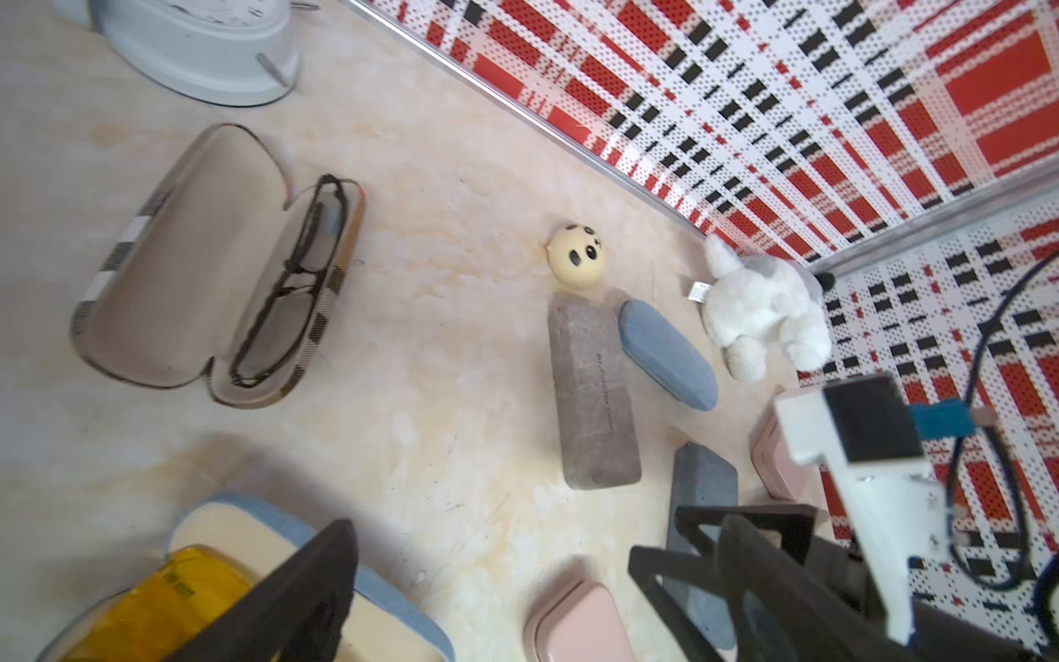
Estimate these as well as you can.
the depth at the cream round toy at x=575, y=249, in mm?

384

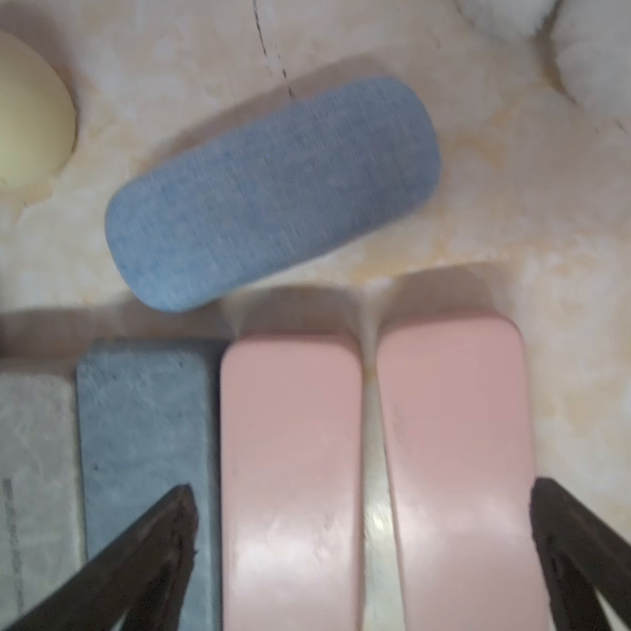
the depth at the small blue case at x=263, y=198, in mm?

163

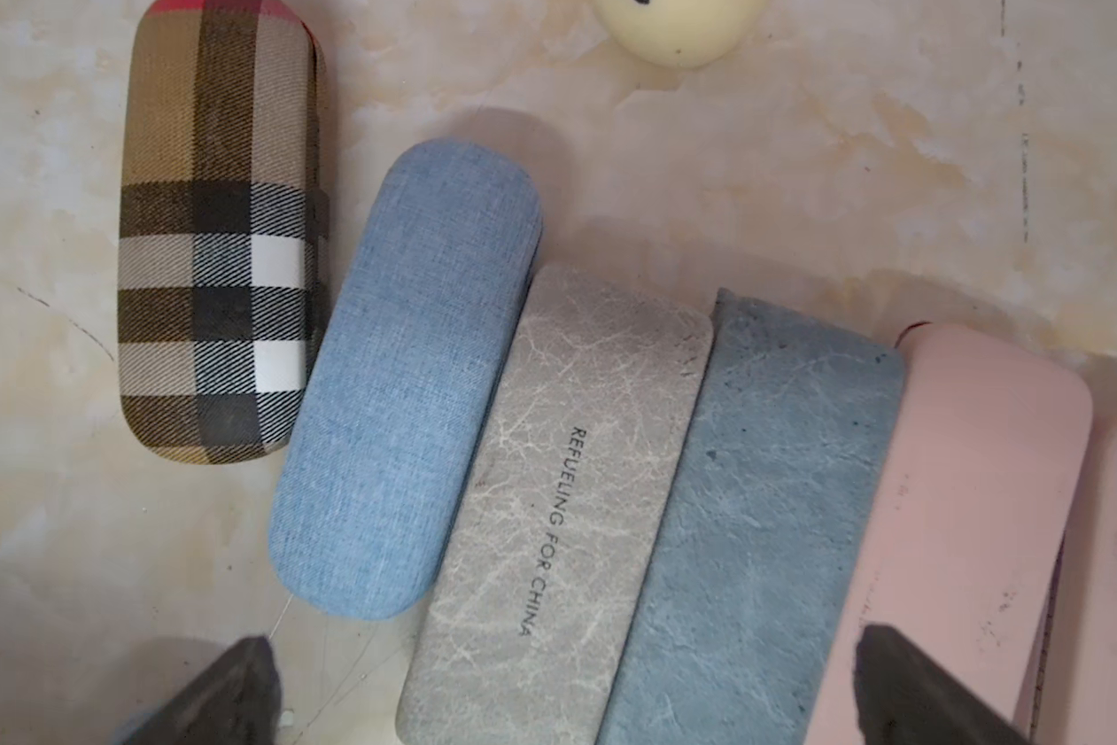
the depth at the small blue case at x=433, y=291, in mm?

206

